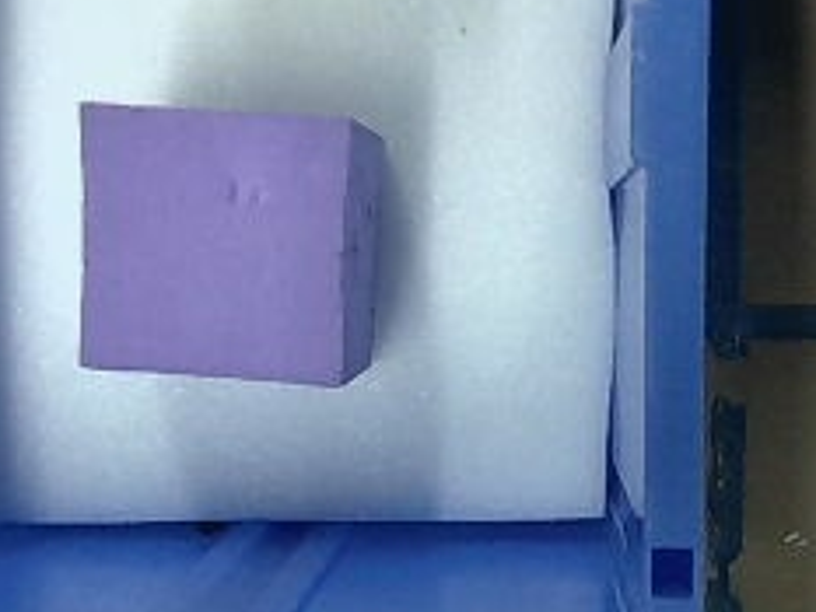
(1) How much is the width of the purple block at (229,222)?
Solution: 2.5 inches
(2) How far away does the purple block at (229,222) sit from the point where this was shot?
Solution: 14.2 inches
